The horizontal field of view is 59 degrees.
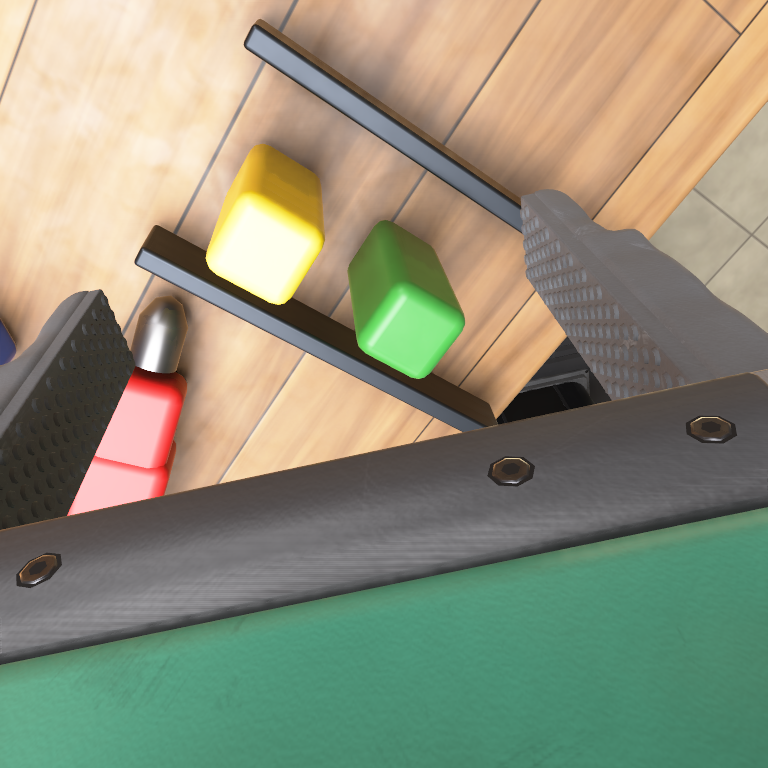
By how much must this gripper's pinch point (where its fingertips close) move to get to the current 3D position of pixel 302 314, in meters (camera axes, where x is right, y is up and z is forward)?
(-0.044, 0.025, 0.327)

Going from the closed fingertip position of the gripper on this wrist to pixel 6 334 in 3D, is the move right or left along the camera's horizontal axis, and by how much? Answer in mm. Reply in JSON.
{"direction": "left", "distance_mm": 265}

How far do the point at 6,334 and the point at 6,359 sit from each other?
2.1 centimetres

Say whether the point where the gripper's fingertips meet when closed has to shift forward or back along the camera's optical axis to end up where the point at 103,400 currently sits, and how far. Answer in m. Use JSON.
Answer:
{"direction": "back", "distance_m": 0.019}

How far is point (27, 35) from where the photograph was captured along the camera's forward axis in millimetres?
419

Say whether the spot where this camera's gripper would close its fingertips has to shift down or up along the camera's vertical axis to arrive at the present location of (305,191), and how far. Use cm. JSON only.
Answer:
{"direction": "up", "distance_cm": 9.1}

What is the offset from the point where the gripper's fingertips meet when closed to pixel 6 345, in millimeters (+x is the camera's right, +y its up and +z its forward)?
(-263, 1, 322)

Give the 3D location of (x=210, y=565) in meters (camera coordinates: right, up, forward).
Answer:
(-0.017, -0.018, 0.067)

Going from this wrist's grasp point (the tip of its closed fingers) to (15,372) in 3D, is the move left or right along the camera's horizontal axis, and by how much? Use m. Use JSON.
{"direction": "left", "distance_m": 0.059}

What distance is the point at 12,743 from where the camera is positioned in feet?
0.175

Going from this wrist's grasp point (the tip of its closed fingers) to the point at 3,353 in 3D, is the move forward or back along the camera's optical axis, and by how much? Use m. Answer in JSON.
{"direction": "forward", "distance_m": 0.315}

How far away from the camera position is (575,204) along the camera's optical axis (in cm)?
16.2

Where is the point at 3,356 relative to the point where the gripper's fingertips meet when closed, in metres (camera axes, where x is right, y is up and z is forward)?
(-0.261, -0.007, 0.314)

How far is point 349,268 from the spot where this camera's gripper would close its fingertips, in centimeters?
32.4

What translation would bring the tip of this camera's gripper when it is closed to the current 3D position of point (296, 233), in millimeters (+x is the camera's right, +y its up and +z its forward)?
(-30, 55, 186)

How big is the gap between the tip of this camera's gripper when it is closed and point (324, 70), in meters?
0.272

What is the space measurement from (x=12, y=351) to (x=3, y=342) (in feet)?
0.038

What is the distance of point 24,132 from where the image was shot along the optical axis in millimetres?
448

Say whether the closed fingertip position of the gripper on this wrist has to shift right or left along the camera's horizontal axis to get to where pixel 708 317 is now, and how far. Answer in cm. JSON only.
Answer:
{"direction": "right", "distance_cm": 6.8}
